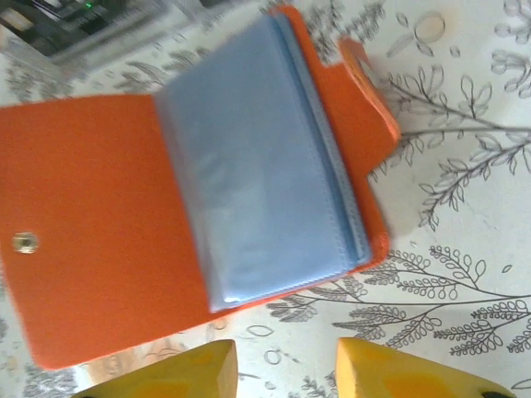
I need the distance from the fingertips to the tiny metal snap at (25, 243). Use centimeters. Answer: 10.7 centimetres
